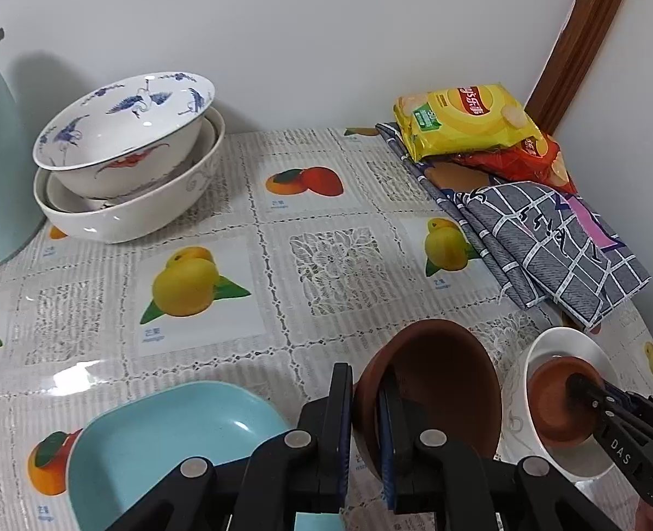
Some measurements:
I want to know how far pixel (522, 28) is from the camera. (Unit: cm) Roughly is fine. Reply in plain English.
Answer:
In camera coordinates, pixel (522, 28) has a depth of 38 centimetres.
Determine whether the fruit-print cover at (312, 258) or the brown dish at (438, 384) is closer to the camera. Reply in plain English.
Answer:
Looking at the fruit-print cover at (312, 258) and the brown dish at (438, 384), the camera sits closer to the brown dish.
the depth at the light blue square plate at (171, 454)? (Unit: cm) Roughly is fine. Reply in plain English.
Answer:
The distance from the camera to the light blue square plate at (171, 454) is 16 centimetres.
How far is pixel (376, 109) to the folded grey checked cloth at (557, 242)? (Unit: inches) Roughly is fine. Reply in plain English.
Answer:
distance from pixel (376, 109) to the folded grey checked cloth at (557, 242) is roughly 12 inches
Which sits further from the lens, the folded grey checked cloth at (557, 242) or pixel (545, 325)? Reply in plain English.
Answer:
In this photo, of pixel (545, 325) and the folded grey checked cloth at (557, 242), the more distant one is the folded grey checked cloth at (557, 242).
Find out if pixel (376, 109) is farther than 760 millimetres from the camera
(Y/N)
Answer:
N
